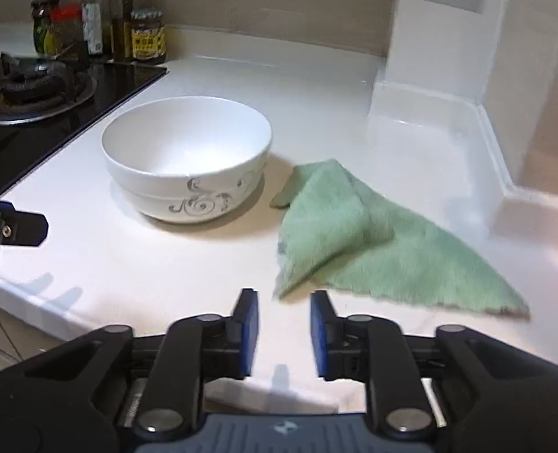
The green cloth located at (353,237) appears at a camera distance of 29.4 cm.
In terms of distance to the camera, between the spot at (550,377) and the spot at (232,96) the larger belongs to the spot at (232,96).
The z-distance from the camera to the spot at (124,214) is 34.5 cm.
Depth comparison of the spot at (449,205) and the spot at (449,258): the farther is the spot at (449,205).
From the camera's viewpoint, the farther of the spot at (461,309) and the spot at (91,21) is the spot at (91,21).
